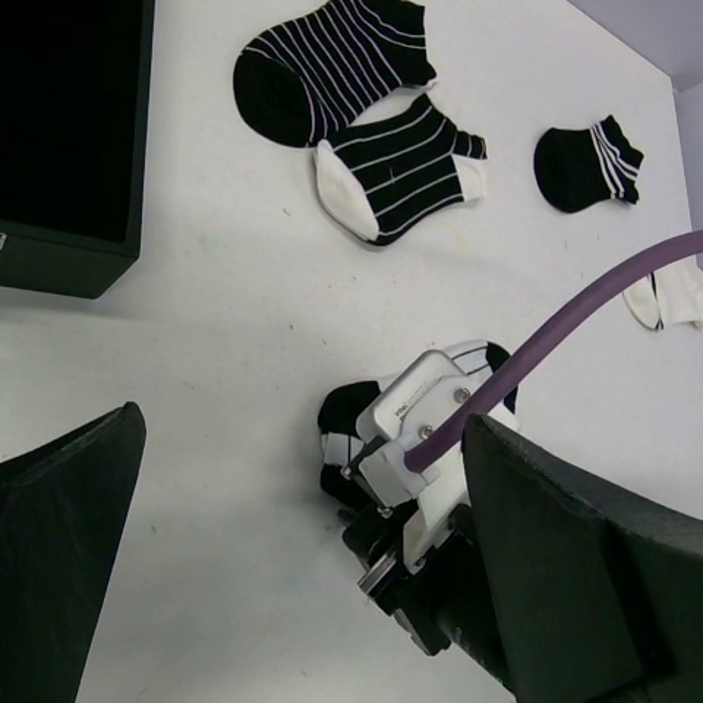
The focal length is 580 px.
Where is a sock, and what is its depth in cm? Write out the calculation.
Pixel: (585, 167)
Edges: (584, 130), (595, 202)
Size in pixels = √((595 − 584)² + (202 − 130)²) = 73 px
Physical size ≈ 7.8 cm
Distance = focal length × physical size / size in pixels = 580 × 7.8 / 73 = 62.0 cm
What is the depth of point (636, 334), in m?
0.604
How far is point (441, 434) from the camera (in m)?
0.180
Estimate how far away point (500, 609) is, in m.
0.119
